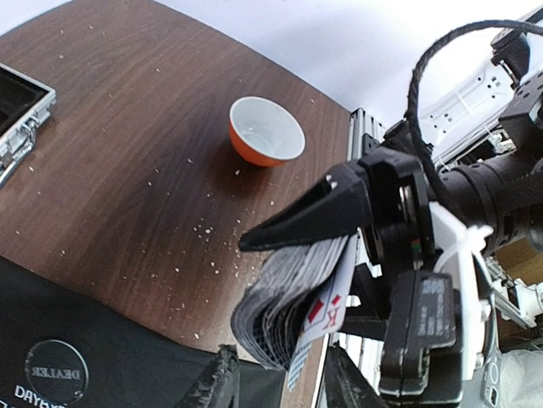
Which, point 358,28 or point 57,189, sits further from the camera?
point 358,28

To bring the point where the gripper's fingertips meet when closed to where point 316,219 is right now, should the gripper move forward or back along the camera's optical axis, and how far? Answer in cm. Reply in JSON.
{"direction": "forward", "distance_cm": 4.0}

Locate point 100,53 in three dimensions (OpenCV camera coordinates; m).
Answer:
(-0.299, -0.266, 0.362)

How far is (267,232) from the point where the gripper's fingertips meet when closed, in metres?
0.07

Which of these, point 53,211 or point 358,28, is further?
point 358,28

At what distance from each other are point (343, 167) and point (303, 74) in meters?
0.58

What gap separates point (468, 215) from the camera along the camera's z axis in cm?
13.0

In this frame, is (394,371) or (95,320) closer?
(394,371)

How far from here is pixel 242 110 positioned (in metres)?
0.39

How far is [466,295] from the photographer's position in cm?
7.4

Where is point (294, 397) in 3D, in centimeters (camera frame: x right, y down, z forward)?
(1.7, 20.9, 27.7)

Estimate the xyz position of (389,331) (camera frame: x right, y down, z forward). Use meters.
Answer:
(0.032, 0.034, 0.074)

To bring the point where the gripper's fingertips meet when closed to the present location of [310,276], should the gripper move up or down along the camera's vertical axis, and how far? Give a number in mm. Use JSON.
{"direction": "up", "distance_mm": 25}

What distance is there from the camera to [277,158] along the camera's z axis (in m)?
0.36

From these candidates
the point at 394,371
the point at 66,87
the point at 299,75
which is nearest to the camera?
the point at 394,371

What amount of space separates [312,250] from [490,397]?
69.2cm

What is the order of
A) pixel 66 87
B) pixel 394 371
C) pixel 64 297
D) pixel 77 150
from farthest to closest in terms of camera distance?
pixel 66 87
pixel 77 150
pixel 64 297
pixel 394 371

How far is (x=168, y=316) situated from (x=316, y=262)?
20.1 cm

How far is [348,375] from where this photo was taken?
70 mm

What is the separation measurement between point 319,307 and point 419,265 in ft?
0.19

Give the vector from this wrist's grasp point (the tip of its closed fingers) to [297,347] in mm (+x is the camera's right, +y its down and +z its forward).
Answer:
(7, 7, 24)

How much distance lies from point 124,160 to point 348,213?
0.964 ft

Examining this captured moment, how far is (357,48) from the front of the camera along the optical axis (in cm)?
58.2

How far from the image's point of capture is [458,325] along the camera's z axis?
2.66 inches

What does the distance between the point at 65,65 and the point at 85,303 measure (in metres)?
0.36

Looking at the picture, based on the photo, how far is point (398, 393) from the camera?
0.06 m

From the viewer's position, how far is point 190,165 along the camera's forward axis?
0.36 metres
